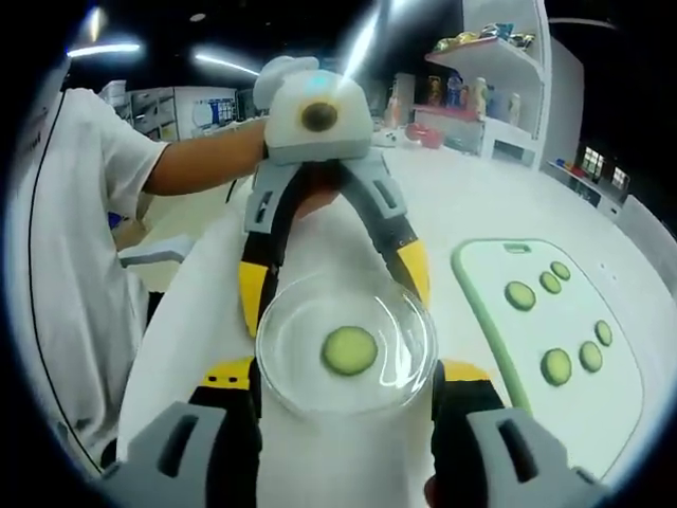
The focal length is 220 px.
(1) Give me the depth of the point at [286, 120]. Reply in plain English.
Solution: The camera is separated from the point at [286, 120] by 12.1 centimeters.
(2) What is the direct line distance between the point at [288, 266] and the point at [311, 107]? Reply in plain English.
Solution: The segment joining the point at [288, 266] and the point at [311, 107] has a length of 13.1 centimeters.
(3) does the point at [288, 266] exceed 40 centimeters in distance from the camera
Solution: No
(4) In this picture, how far from the camera is the point at [382, 311]? Reply in plain English.
Solution: The point at [382, 311] lies at roughly 14.9 centimeters from the camera.
